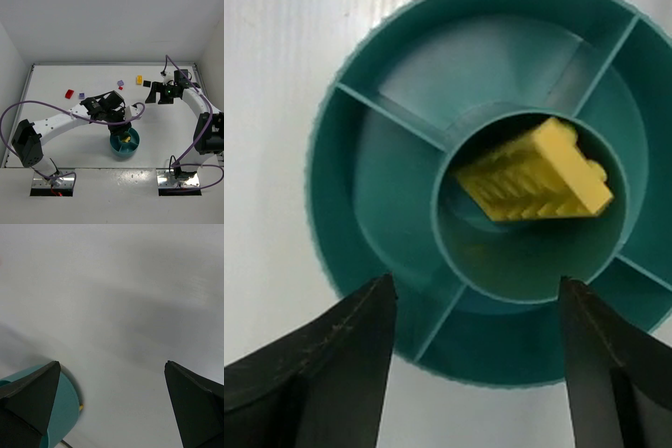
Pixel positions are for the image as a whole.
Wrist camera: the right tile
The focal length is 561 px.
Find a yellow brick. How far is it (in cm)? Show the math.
Pixel: (538, 174)
Opposite edges: (510, 140), (555, 218)
Size in pixels = √((555 - 510)² + (218 - 140)²) = 90 px
Real size ≈ 3.0 cm
Distance from the camera = focal length × real size / size in pixels = 561 × 3.0 / 90 = 18.7 cm
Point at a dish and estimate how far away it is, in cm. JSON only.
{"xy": [370, 185], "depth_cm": 26.0}
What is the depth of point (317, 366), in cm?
8.8
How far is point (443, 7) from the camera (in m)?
0.203
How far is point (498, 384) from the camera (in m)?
0.210
